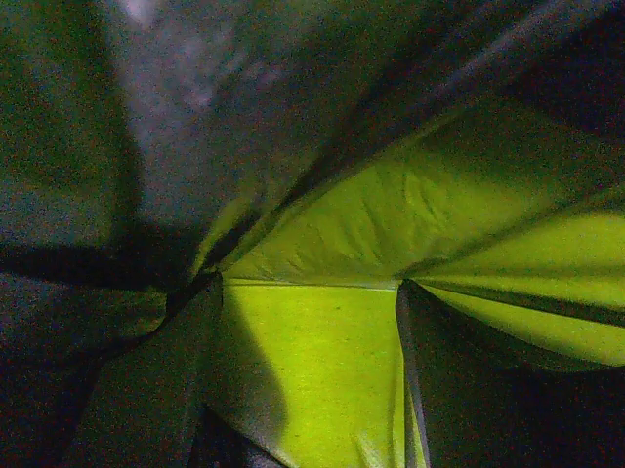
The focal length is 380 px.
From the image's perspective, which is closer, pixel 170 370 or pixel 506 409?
pixel 506 409

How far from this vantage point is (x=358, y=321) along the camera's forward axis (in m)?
0.15

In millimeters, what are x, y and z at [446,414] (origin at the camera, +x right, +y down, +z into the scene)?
(32, 44, 91)

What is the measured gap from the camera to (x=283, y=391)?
0.15 metres

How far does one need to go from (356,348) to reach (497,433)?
0.279ft

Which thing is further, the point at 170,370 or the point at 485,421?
the point at 170,370

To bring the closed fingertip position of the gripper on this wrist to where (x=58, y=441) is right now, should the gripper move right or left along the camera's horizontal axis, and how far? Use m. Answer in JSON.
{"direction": "left", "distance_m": 0.037}

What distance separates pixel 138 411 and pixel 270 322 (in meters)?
0.07

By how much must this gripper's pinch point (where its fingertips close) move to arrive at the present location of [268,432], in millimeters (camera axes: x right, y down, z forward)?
(-16, 62, 4)

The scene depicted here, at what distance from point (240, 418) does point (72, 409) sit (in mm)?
103

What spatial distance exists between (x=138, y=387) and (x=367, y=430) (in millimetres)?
104

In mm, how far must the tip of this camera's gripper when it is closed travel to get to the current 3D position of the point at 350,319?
23

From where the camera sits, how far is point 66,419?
6.0cm

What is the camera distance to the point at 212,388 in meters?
0.15

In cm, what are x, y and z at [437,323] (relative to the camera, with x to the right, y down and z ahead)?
(3.3, 2.4, 10.1)

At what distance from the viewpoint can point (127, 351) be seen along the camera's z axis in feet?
0.24

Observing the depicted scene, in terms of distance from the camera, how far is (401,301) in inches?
5.27

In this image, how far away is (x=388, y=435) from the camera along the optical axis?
152 mm

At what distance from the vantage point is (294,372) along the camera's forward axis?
0.503ft

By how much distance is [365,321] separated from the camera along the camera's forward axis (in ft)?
0.49

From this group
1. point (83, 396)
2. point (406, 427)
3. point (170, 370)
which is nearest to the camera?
point (83, 396)

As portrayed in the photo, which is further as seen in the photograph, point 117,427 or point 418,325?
point 418,325

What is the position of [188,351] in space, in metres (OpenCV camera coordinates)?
(-0.036, 0.034, 0.109)

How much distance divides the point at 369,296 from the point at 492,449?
3.16 inches

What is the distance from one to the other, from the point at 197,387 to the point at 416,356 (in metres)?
0.07

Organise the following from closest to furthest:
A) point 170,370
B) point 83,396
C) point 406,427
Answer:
point 83,396, point 170,370, point 406,427
